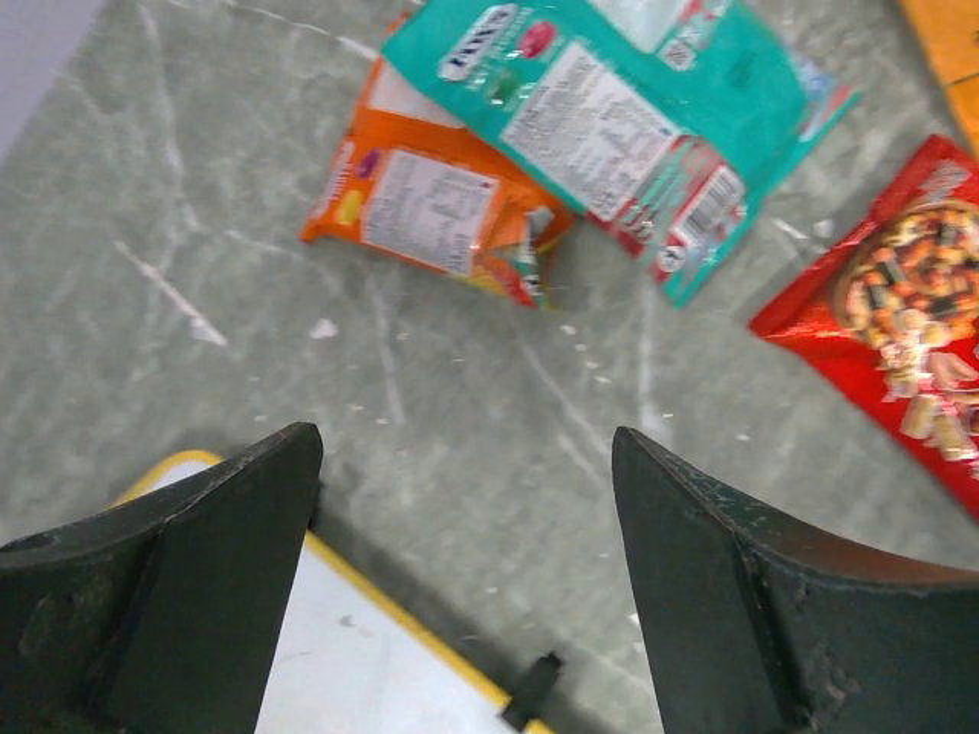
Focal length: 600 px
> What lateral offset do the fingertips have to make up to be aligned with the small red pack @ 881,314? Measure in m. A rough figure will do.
I'd say 0.16 metres right.
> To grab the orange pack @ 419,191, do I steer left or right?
Pretty sure it's left.
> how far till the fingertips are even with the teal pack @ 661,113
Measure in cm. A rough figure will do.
That'd be 17 centimetres.
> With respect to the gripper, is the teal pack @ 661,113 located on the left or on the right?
Confirmed: right.
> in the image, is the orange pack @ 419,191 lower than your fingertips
No.
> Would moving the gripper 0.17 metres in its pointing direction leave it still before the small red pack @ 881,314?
No
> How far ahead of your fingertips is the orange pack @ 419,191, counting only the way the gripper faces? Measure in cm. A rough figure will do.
Roughly 16 centimetres.
